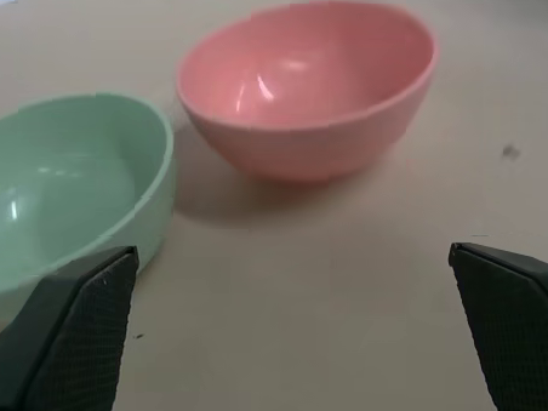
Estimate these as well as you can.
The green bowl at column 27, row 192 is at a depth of 25 cm.
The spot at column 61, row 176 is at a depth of 26 cm.
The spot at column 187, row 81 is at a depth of 24 cm.
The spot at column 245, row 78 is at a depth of 28 cm.
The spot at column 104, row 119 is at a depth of 25 cm.
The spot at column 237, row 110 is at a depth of 27 cm.
